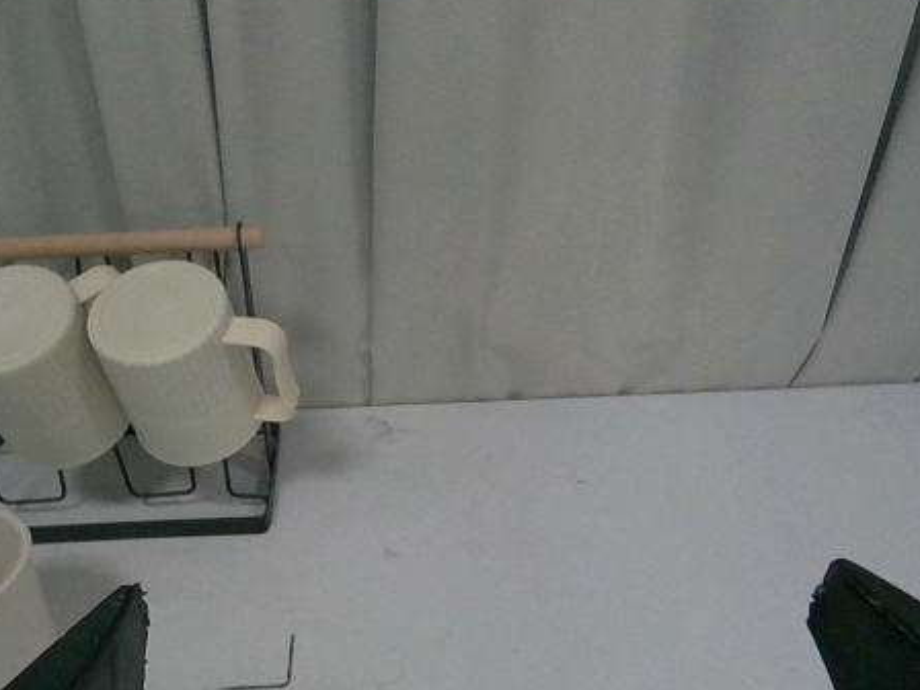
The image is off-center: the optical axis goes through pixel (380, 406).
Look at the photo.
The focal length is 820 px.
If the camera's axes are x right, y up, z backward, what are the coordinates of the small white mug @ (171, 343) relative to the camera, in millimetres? [-107, 32, -418]
